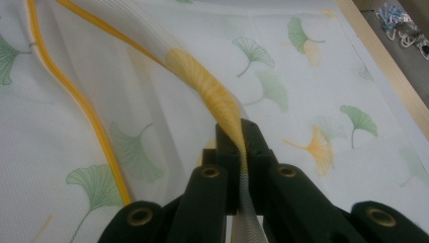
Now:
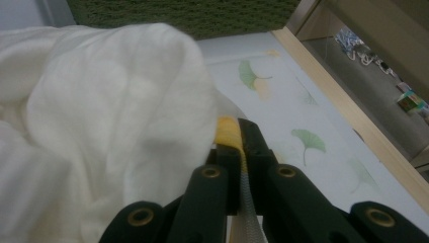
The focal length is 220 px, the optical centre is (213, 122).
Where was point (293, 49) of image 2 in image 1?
[350, 11]
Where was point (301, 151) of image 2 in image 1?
[349, 131]
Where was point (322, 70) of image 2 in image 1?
[379, 41]
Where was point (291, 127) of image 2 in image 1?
[342, 102]
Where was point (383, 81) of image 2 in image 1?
[421, 67]
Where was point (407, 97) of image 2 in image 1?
out of view
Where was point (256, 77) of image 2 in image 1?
[307, 39]
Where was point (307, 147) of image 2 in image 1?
[356, 127]
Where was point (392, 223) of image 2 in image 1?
on the gripper
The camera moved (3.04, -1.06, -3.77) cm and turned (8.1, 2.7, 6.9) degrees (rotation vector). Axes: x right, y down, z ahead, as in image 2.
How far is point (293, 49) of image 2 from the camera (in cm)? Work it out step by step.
Match in image 1: (350, 11)
Lens distortion: small
Without the rotation = (350, 11) rotated by (-8.1, -2.7, -6.9) degrees = (317, 36)
Disparity in x = 317 - 293 = 24 px
Pixels from centre = 317 - 213 = 104 px
Depth = (focal length · move right - pixels from centre · move ahead) / disparity = (220 · 3.04 - 104 · (-3.77)) / 24 = (668.8 - (-392.08)) / 24 = 1060.88 / 24 = 44.2 cm
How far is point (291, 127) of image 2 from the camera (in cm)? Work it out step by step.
Match in image 1: (342, 102)
Lens distortion: small
Without the rotation = (342, 102) rotated by (-8.1, -2.7, -6.9) degrees = (326, 119)
Disparity in x = 326 - 291 = 35 px
Pixels from centre = 326 - 213 = 113 px
Depth = (focal length · move right - pixels from centre · move ahead) / disparity = (220 · 3.04 - 113 · (-3.77)) / 35 = (668.8 - (-426.01)) / 35 = 1094.81 / 35 = 31.3 cm
